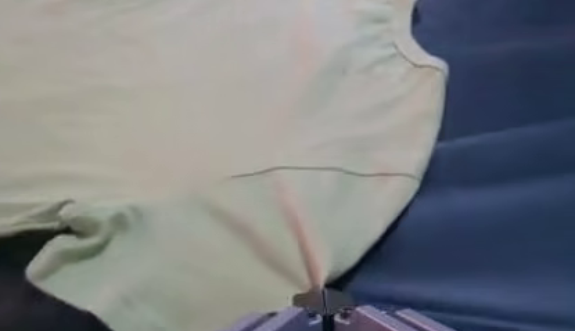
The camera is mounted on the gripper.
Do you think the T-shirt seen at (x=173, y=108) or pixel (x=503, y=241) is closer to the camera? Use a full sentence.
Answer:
Of the two, the T-shirt seen at (x=173, y=108) and pixel (x=503, y=241), the one nearest the camera is pixel (x=503, y=241).
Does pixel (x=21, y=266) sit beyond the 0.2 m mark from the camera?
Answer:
Yes.
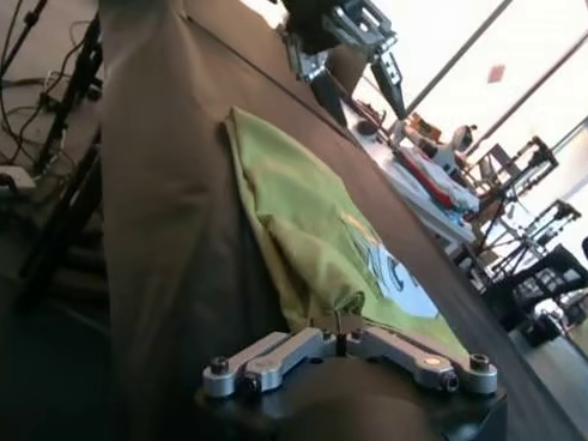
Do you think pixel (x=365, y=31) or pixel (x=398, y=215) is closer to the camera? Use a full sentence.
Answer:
Of the two, pixel (x=365, y=31) and pixel (x=398, y=215), the one nearest the camera is pixel (x=365, y=31).
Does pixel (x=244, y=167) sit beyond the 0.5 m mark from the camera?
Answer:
No.
